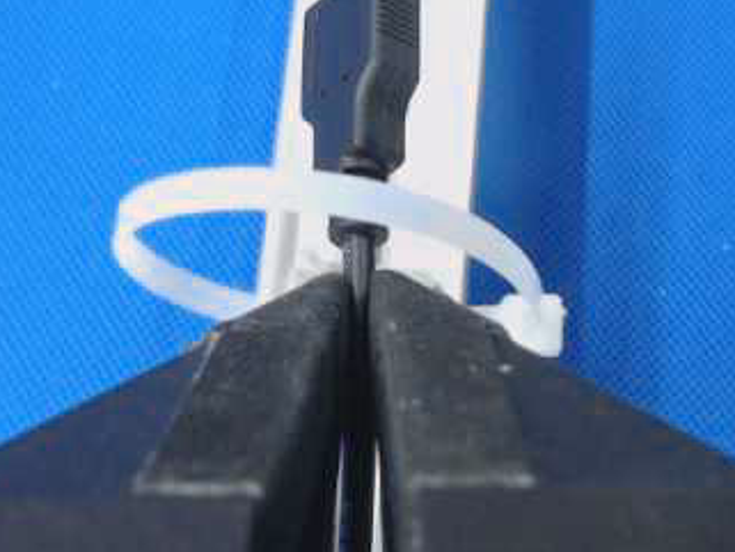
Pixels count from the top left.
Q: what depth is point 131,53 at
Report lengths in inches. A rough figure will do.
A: 10 in
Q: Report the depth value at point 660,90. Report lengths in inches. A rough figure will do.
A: 10 in
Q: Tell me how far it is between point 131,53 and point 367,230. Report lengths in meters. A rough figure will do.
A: 0.10 m
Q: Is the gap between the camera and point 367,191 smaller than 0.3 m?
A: yes
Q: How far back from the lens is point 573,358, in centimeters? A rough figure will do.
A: 23 cm
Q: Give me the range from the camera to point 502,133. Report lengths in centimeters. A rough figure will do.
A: 25 cm
